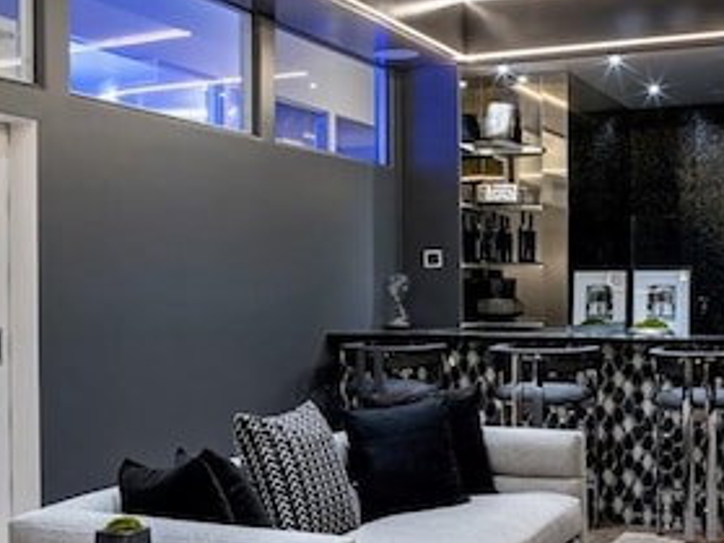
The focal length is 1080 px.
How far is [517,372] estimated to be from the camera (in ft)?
20.3

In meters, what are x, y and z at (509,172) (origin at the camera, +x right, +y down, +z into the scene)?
(1.10, -0.73, 8.05)

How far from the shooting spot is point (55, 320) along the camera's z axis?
15.5ft

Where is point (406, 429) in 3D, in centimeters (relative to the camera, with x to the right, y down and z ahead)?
(18, 63, 425)

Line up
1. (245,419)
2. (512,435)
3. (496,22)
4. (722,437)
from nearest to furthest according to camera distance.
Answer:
(245,419), (512,435), (722,437), (496,22)

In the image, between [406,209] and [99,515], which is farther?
[406,209]

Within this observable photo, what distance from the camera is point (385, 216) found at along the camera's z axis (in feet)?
25.1

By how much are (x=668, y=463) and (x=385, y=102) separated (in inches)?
129

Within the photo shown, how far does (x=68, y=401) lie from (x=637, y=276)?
547cm

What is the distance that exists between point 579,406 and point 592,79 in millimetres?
2890

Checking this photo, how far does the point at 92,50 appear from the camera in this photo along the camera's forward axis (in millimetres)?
5174

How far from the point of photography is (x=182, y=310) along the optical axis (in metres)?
5.55

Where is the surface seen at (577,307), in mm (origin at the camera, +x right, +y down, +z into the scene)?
(1759, 300, 8805)

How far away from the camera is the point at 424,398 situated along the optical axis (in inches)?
179

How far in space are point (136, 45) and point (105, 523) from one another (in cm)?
329

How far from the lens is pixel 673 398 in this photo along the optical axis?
18.9 feet

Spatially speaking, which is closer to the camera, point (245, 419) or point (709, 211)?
point (245, 419)

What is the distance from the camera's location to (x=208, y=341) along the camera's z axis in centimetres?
574

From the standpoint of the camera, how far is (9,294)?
462cm

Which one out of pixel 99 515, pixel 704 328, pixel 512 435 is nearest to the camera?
pixel 99 515

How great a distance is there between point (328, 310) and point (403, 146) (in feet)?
5.11

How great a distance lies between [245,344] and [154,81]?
1502 mm

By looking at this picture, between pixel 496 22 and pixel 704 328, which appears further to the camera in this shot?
pixel 704 328
